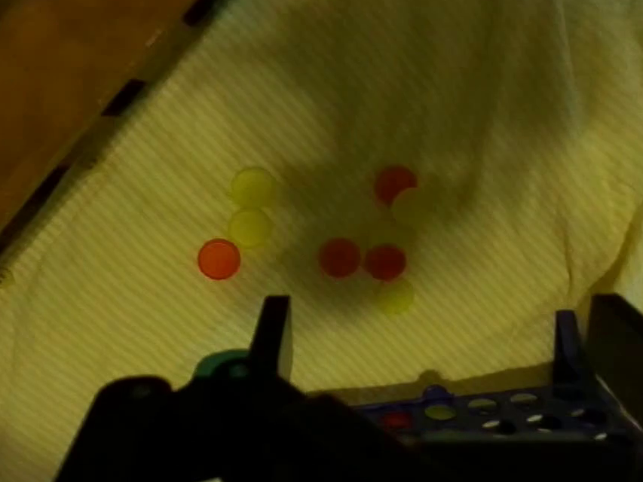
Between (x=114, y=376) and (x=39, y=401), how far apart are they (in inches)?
2.40

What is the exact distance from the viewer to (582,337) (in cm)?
45.8

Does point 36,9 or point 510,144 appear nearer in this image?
point 36,9

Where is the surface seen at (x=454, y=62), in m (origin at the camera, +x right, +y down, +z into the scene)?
(0.098, -0.131, 0.405)

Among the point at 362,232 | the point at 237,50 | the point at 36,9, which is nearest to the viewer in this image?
the point at 36,9

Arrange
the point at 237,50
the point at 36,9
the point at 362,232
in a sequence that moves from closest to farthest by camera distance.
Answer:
the point at 36,9 < the point at 237,50 < the point at 362,232

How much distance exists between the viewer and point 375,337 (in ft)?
1.495

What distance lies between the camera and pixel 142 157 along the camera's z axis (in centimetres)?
41.1

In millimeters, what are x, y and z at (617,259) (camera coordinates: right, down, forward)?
(236, 15, 434)

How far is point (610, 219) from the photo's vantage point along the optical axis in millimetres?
422

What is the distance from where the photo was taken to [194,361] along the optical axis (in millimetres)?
446

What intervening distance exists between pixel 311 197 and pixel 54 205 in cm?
19.1

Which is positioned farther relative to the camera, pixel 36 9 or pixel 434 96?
pixel 434 96

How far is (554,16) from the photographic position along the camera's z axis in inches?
15.61

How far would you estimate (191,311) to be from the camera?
0.437 meters

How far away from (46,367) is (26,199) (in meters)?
0.179

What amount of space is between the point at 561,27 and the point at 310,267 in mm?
257

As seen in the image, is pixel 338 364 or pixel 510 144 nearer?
pixel 510 144

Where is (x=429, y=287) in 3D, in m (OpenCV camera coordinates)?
(0.088, 0.038, 0.448)

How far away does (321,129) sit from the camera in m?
0.412

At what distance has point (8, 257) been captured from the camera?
42.3cm

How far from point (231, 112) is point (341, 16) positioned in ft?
0.345

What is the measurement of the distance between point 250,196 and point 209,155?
42mm
